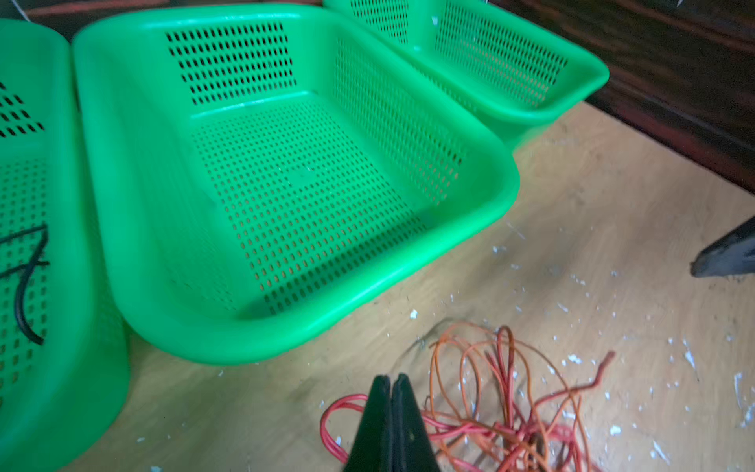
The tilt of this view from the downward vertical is 37°.
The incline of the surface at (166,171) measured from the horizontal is 77°.
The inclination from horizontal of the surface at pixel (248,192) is 0°.
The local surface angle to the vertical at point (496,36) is 12°.
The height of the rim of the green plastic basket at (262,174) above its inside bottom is 4 in.
